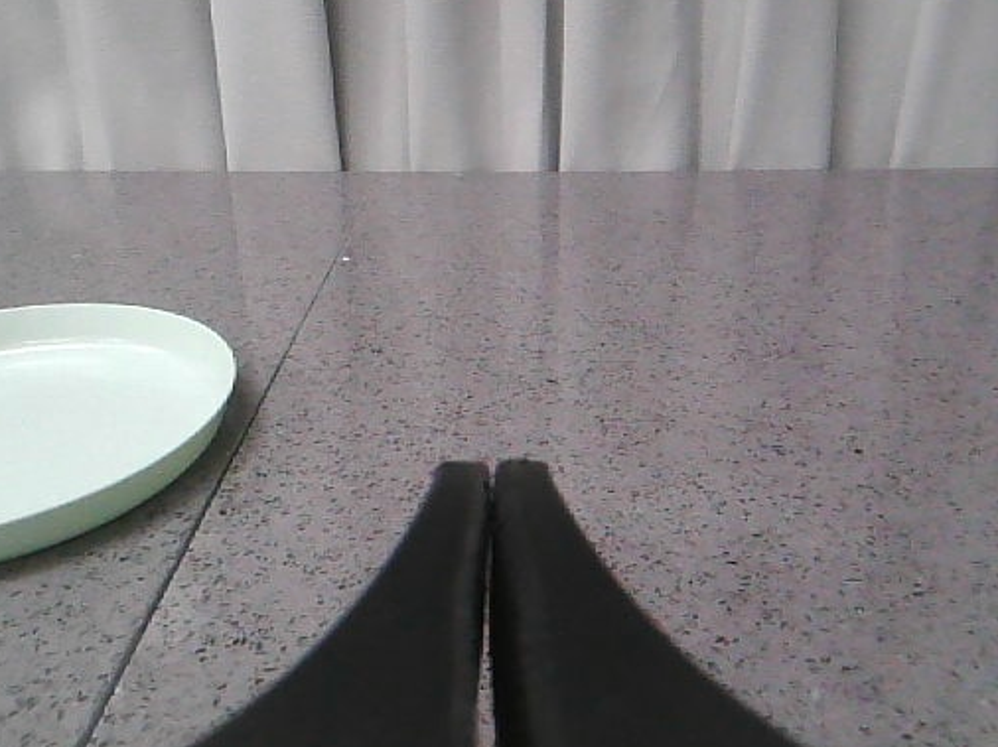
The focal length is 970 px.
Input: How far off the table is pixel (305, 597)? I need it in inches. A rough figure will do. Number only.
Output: 0
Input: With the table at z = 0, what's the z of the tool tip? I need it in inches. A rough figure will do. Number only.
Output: 5
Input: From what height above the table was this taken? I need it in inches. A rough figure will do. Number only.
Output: 8
